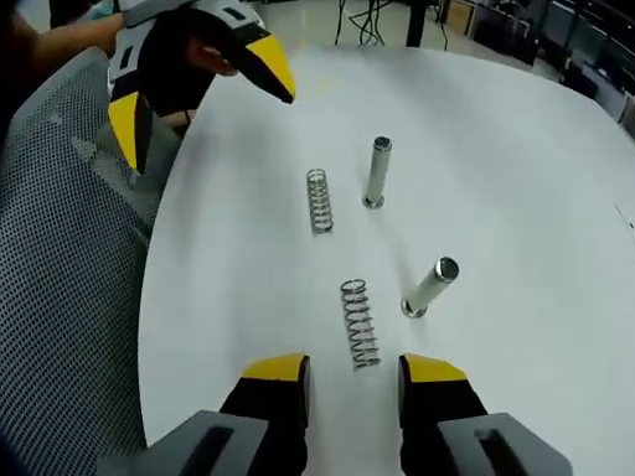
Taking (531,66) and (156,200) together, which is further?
(531,66)

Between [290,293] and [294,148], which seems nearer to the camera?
[290,293]

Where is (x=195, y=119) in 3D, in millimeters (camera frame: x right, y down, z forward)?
(-163, -154, 293)

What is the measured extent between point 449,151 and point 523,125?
0.186 metres

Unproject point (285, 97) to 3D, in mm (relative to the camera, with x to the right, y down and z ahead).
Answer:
(-19, -76, 127)

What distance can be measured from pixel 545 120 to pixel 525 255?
328 millimetres

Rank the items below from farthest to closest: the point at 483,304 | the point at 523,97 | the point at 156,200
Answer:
the point at 523,97, the point at 156,200, the point at 483,304

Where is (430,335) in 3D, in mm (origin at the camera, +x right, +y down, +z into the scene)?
(68, 59, 141)

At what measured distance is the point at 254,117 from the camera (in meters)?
0.278

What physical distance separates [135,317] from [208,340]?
0.303 ft

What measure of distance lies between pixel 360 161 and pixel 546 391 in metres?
0.242

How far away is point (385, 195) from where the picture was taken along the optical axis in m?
0.202

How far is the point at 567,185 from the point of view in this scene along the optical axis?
0.675 ft

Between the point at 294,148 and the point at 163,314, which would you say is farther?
the point at 294,148

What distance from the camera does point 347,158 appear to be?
0.228m

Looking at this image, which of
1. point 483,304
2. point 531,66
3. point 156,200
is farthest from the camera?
point 531,66

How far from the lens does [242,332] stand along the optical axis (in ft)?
0.497

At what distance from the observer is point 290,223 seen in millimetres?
192

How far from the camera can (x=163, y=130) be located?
246mm

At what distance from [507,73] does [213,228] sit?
65.9cm

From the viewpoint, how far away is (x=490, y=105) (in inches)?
11.51

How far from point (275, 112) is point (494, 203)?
0.823 feet

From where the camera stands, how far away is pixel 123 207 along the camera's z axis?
194 mm
